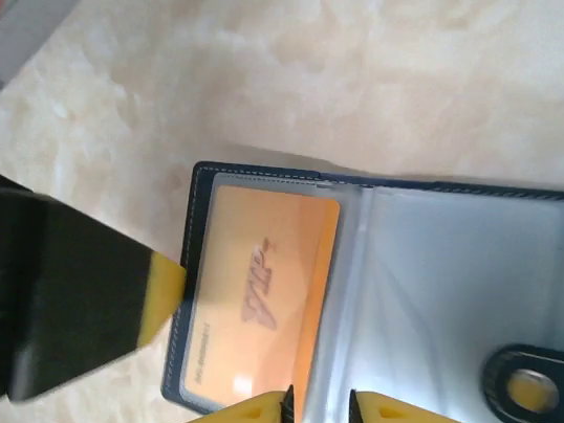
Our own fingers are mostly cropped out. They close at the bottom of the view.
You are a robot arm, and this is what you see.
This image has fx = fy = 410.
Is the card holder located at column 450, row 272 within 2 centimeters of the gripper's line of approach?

no

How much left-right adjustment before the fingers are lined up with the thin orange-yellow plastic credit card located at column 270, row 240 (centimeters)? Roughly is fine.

2 centimeters to the left

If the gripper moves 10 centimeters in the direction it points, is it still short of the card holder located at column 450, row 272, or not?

no

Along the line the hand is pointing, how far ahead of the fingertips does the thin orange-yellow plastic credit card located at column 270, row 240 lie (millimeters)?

77 millimeters

